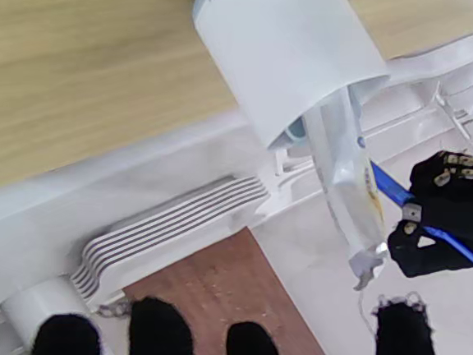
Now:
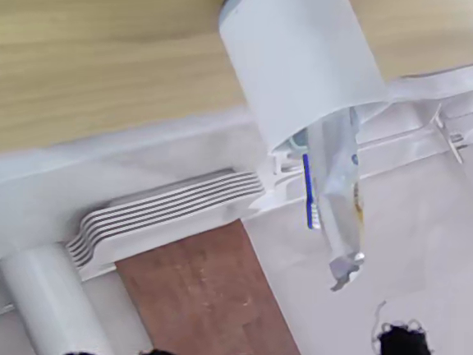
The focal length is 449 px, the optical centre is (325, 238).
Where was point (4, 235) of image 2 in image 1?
[5, 276]
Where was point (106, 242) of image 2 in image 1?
[111, 269]
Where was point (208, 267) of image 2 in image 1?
[221, 281]
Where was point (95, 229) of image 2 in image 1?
[98, 257]
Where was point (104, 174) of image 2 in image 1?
[101, 199]
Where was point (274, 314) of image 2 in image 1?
[296, 321]
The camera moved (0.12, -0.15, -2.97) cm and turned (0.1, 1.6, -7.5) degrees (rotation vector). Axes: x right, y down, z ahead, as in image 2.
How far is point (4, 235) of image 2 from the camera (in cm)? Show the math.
Match in image 1: (5, 276)
Lens distortion: small
Without the rotation = (5, 276) rotated by (-0.1, -1.6, 7.5) degrees = (-17, 234)
Shift in x = -17 - 4 = -21 px
Pixels from centre = -17 - 325 = -342 px
Depth = (focal length × move right - pixels from centre × move ahead) / shift = (449 × 0.12 - (-342) × (-2.97)) / (-21) = (53.88 - 1015.74) / (-21) = -961.86 / (-21) = 45.8 cm
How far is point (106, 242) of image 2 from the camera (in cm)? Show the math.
Match in image 1: (111, 269)
Lens distortion: small
Without the rotation = (111, 269) rotated by (-0.1, -1.6, 7.5) degrees = (93, 241)
Shift in x = 93 - 106 = -13 px
Pixels from centre = 93 - 325 = -232 px
Depth = (focal length × move right - pixels from centre × move ahead) / shift = (449 × 0.12 - (-232) × (-2.97)) / (-13) = (53.88 - 689.04) / (-13) = -635.16 / (-13) = 48.9 cm
